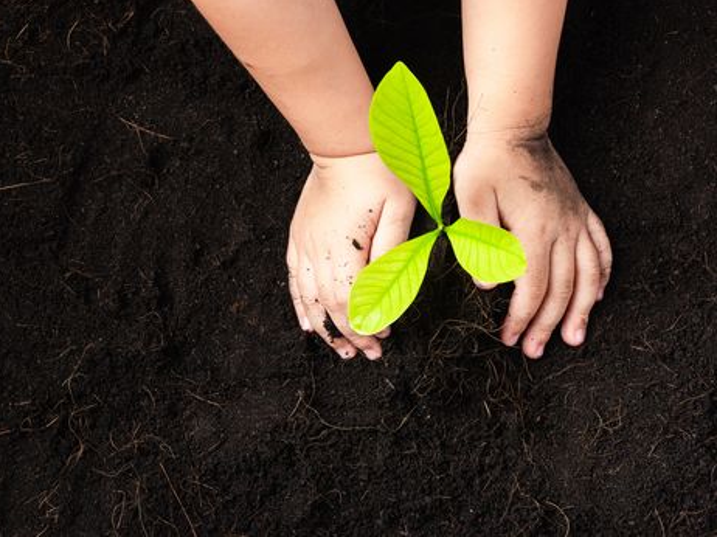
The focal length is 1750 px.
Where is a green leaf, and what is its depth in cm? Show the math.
Position in the image: (410, 137)
Opposite edges: (387, 73), (441, 224)
Size in the image = √((441 − 387)² + (224 − 73)²) = 160 px
Actual size ≈ 7.5 cm
Depth = focal length × actual size / size in the image = 1750 × 7.5 / 160 = 82.0 cm
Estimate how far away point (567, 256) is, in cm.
92.0
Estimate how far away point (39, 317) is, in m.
0.969
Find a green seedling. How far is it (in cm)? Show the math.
Position in the image: (430, 187)
Opposite edges: (399, 62), (412, 301)
Size in the image = √((412 − 399)² + (301 − 62)²) = 239 px
Actual size ≈ 11.3 cm
Depth = focal length × actual size / size in the image = 1750 × 11.3 / 239 = 82.7 cm
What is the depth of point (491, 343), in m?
0.938
